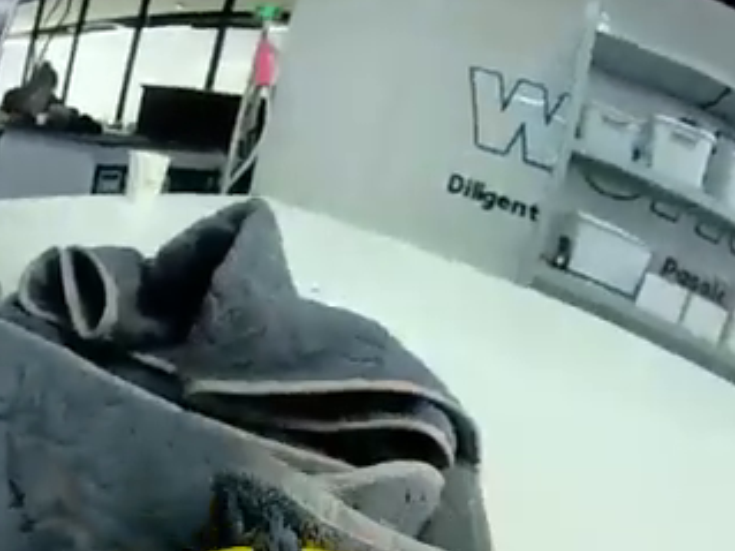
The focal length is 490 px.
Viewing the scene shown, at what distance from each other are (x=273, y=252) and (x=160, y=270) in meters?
0.076

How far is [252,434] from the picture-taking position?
0.209 meters

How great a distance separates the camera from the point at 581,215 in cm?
208.1

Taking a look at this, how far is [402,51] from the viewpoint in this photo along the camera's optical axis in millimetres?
2538

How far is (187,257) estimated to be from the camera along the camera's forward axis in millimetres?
268

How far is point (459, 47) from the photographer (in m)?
2.496

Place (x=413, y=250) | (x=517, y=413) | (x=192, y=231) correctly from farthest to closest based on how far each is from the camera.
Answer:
(x=413, y=250) > (x=517, y=413) > (x=192, y=231)

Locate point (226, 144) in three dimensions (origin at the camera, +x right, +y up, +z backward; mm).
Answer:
(-882, 874, -3016)

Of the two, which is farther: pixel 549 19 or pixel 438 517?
pixel 549 19

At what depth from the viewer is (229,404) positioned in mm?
217

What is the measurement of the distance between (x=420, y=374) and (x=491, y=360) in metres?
0.241

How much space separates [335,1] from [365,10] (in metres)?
0.186

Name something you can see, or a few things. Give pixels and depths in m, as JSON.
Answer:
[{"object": "gray towel", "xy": [26, 471], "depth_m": 0.133}, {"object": "white table", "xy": [648, 515], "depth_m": 0.268}]

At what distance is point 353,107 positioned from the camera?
262.2cm

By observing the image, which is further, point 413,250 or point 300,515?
point 413,250

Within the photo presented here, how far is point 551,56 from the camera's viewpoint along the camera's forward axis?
2361 millimetres

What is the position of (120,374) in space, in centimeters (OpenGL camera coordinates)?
(-12.7, -5.1, -22.6)

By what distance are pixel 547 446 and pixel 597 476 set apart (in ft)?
0.152
